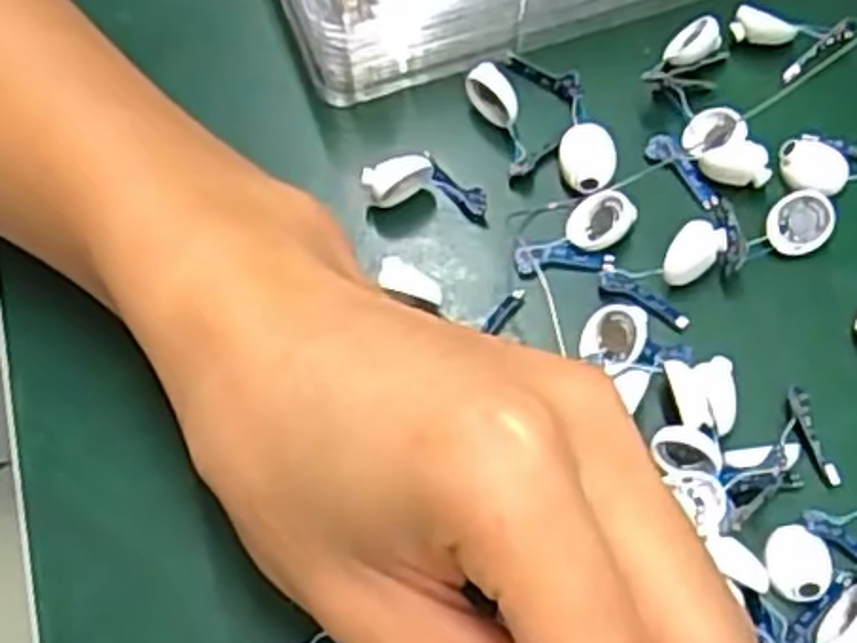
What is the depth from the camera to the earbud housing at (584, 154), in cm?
29.5
